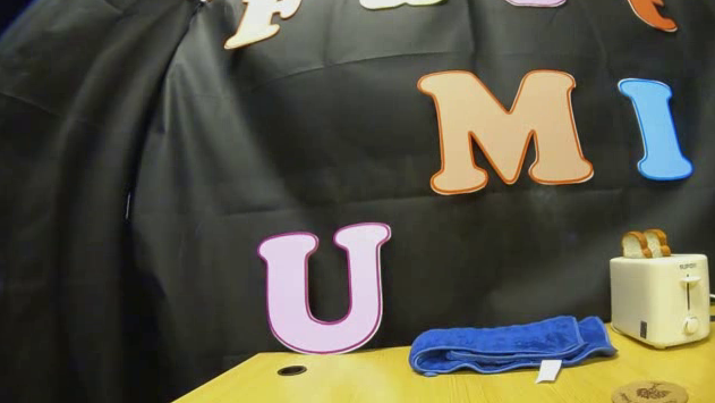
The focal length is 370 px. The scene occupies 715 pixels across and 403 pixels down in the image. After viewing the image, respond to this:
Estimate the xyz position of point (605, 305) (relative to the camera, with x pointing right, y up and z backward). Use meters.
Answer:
(0.513, -0.231, -0.595)

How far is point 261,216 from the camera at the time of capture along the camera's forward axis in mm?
806

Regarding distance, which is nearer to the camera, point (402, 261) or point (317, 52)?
point (402, 261)

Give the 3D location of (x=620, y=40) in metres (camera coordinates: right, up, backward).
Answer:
(0.673, 0.580, -0.742)

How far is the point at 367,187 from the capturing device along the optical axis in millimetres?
770

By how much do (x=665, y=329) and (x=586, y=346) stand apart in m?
0.133

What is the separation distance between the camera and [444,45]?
2.677 ft

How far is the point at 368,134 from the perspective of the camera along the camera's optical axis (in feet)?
2.600

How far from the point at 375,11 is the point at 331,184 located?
1.879ft

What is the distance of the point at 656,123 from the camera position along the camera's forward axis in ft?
2.136

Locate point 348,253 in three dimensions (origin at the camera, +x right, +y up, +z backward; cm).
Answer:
(-2.0, -12.1, -74.7)

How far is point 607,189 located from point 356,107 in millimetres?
599

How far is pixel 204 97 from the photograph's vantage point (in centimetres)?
88.9

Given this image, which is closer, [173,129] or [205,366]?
[205,366]

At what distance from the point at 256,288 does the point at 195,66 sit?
72.0 centimetres

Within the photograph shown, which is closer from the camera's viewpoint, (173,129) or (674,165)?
(674,165)

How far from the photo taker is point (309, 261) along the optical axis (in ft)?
2.528

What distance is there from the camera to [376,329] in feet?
2.255

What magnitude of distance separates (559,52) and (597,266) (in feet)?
2.014

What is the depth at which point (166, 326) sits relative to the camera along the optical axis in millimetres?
684

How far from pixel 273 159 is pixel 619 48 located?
3.155 ft
